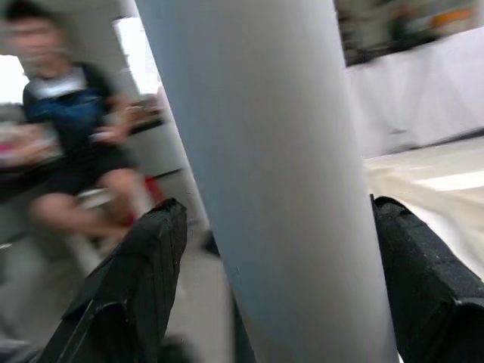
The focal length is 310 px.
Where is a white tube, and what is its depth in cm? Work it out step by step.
Position in the image: (265, 209)
Opposite edges: (201, 193), (361, 164)
Apparent size = sqrt((361 - 201)^2 + (193 - 164)^2) = 163 px
Real size ≈ 3.4 cm
Depth = focal length * real size / apparent size = 310 * 3.4 / 163 = 6.5 cm
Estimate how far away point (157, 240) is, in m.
0.08
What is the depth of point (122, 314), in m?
0.06
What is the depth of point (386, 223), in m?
0.08
